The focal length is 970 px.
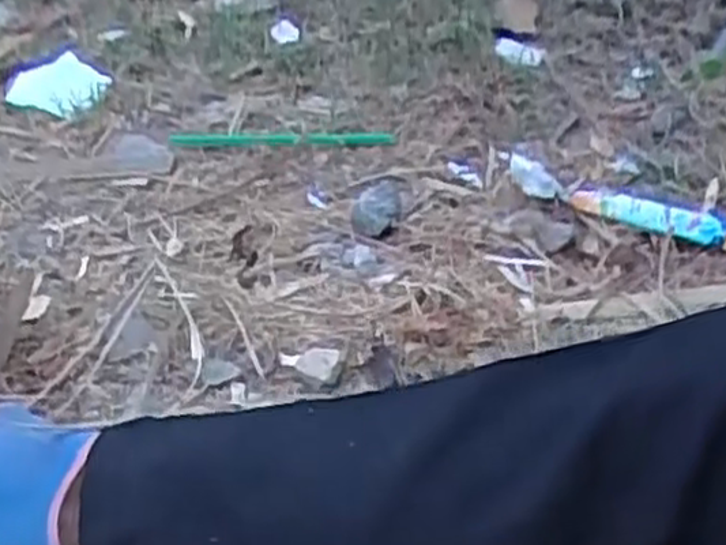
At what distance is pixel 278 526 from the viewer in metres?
0.45

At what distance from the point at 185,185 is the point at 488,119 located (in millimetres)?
293

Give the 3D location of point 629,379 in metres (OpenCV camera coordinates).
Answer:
(0.118, 0.047, 0.436)

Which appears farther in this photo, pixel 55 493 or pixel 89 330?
pixel 89 330

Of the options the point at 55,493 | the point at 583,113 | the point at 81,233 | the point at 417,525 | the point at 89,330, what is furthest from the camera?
the point at 583,113

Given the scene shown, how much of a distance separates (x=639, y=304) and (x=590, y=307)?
0.120 feet

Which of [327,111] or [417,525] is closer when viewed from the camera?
[417,525]

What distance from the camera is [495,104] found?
3.122 feet

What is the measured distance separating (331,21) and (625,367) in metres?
0.79

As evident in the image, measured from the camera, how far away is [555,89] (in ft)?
3.24

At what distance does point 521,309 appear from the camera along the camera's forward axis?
0.71 meters

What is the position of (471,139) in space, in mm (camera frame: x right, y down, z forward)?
(100, -122, 896)

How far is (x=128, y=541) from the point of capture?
0.47m

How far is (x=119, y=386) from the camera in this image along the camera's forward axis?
64.8 cm

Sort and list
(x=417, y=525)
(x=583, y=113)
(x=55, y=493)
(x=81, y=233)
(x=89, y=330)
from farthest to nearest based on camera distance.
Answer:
1. (x=583, y=113)
2. (x=81, y=233)
3. (x=89, y=330)
4. (x=55, y=493)
5. (x=417, y=525)

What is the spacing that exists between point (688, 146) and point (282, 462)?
565 millimetres

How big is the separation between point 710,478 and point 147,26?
94.8 cm

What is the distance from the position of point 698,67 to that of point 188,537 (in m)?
0.73

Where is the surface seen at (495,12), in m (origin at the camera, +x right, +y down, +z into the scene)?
(0.148, -0.292, 1.102)

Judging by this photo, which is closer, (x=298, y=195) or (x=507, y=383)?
(x=507, y=383)

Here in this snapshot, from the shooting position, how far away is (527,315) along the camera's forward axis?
2.321 feet

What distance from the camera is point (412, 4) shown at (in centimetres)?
113.9

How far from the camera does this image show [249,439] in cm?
48.5
